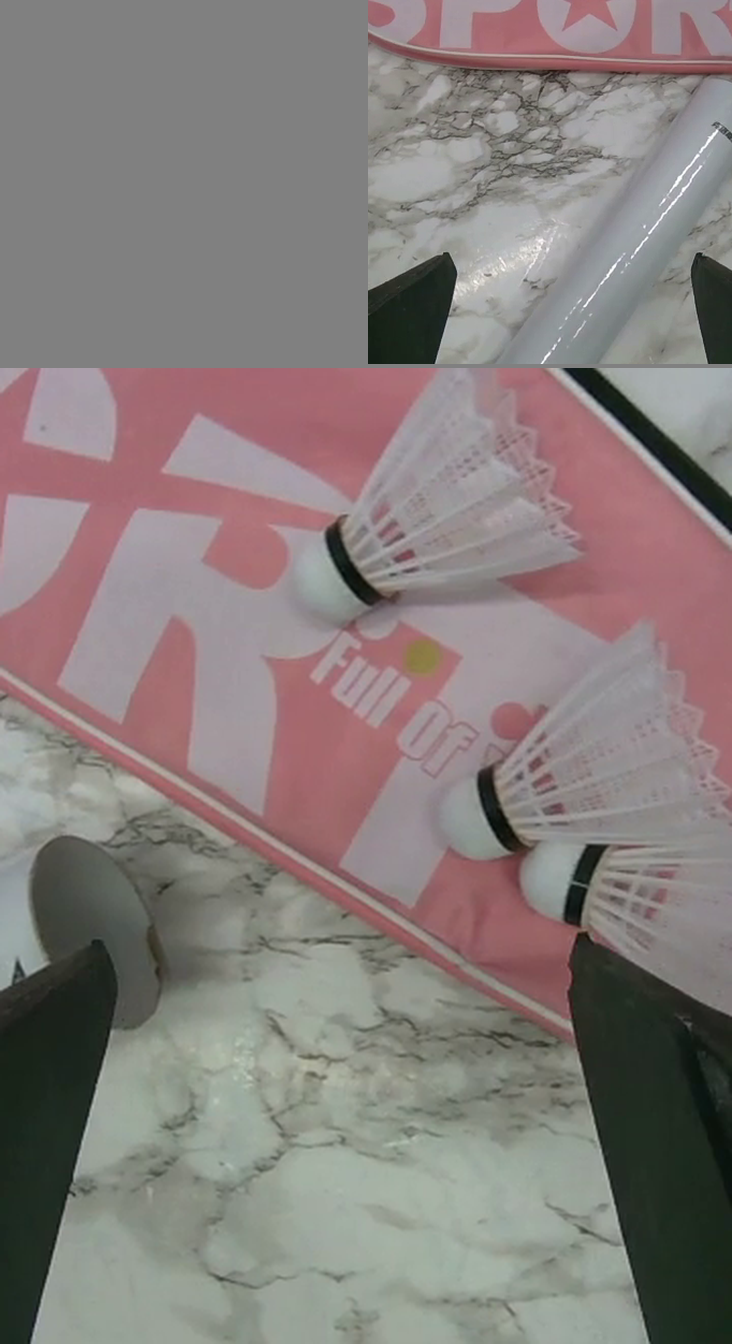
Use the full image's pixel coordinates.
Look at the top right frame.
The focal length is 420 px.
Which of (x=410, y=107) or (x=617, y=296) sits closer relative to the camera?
(x=617, y=296)

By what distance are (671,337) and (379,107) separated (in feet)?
1.107

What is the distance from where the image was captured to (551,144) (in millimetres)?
392

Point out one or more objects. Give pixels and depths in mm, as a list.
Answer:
- white tube [652, 240]: 323 mm
- marble table [373, 165]: 398 mm

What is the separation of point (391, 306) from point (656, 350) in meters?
0.300

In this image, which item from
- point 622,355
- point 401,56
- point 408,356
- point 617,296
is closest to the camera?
point 408,356

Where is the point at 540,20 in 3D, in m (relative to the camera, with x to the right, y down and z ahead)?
(-0.008, -0.145, 0.394)

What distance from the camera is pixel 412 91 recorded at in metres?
0.411

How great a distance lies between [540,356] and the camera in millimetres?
302

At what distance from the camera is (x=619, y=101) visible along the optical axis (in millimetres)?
397

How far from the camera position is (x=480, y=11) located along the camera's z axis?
1.309ft

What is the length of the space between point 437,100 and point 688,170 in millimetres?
238

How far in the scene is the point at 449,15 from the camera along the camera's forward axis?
0.398m

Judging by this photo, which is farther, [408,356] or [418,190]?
[418,190]

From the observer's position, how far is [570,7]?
1.301 ft

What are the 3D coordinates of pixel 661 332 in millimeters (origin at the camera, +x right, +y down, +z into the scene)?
(97, 131, 352)

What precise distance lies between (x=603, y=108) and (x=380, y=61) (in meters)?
0.215

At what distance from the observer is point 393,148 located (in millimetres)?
401
